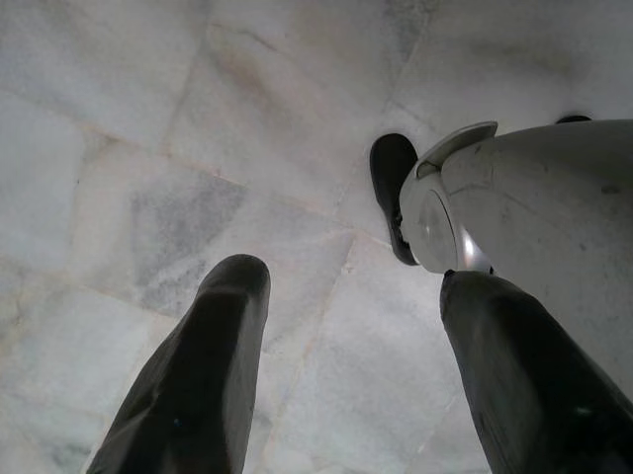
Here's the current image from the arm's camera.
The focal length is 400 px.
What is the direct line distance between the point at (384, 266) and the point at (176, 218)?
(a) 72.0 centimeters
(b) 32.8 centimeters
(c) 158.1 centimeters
b
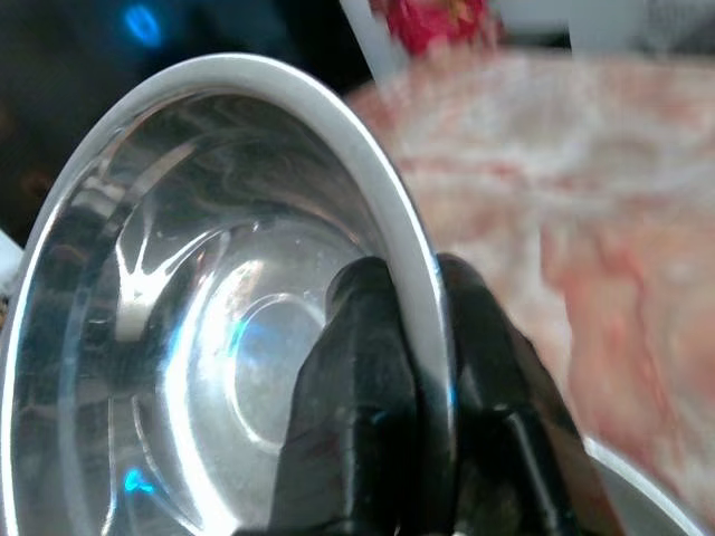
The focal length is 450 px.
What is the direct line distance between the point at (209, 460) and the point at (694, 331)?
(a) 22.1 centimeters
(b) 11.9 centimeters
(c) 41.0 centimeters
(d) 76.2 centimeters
a
